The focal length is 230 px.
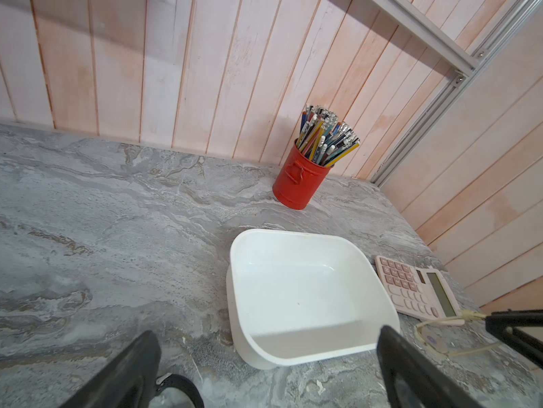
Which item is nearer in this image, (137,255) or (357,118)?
(137,255)

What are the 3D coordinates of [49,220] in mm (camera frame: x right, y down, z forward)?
(-281, 19, 283)

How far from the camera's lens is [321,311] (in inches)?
13.82

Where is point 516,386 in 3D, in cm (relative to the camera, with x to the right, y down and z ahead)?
(45.0, 31.4, 42.0)

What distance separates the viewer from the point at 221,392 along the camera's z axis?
23.8 centimetres

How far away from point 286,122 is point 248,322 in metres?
0.434

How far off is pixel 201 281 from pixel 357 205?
477 millimetres

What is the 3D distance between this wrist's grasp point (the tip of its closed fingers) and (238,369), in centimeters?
20.9

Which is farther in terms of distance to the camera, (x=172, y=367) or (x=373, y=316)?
(x=373, y=316)

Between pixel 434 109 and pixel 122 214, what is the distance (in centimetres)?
82.4

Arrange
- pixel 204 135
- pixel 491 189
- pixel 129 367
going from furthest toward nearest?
pixel 491 189 → pixel 204 135 → pixel 129 367

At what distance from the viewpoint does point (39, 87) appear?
364mm

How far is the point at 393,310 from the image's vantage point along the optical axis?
33.1cm

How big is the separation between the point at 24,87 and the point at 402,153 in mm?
907

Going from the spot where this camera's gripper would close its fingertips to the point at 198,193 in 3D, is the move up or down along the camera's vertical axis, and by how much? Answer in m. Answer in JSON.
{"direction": "up", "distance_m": 0.069}

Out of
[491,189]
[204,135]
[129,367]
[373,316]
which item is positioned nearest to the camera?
[129,367]

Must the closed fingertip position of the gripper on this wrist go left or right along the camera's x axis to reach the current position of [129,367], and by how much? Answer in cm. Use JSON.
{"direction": "left", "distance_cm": 4.5}

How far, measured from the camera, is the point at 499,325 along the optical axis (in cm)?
22.7

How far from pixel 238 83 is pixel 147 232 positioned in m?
0.323

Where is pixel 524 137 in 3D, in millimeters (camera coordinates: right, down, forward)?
(594, -147, 550)

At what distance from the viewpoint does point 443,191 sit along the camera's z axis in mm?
678

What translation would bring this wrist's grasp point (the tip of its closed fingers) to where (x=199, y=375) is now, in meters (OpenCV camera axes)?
(-0.076, 0.119, 0.145)

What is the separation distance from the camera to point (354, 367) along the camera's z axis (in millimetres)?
315

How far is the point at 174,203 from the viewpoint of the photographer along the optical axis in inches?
15.00

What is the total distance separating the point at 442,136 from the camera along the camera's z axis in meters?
0.680

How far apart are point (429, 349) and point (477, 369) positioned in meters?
0.108

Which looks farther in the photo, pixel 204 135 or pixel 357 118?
pixel 357 118
